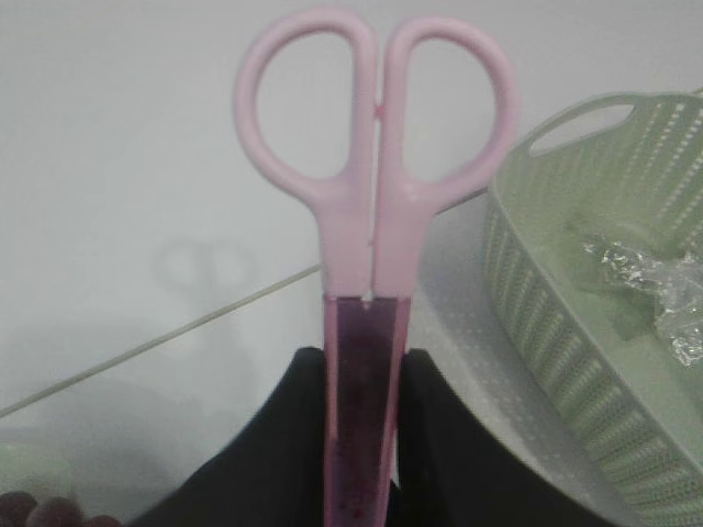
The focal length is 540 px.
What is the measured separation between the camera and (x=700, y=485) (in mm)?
184

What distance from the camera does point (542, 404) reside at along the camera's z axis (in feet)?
0.941

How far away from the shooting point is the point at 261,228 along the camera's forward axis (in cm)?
35.1

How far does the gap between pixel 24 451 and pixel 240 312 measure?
12.4cm

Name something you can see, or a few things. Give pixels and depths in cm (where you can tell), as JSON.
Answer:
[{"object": "basket", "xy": [593, 329]}, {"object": "pink scissors", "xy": [372, 164], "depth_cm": 10.0}]

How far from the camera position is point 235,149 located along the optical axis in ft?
1.285

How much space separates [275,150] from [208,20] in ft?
0.576

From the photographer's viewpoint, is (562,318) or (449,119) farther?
(449,119)

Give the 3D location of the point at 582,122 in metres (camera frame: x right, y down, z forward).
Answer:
(0.173, -0.092, 0.409)

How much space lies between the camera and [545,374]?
262 mm

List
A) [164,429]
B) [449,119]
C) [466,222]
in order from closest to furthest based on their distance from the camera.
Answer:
[164,429]
[466,222]
[449,119]

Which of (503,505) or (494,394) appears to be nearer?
(503,505)

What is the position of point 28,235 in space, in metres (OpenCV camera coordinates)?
(-0.206, -0.006, 0.347)

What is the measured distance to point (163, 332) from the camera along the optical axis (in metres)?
0.309

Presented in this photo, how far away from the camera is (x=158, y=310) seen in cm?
31.7

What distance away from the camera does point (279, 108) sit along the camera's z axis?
1.370ft

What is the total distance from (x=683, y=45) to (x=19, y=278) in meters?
0.539

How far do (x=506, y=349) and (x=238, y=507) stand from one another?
0.262m
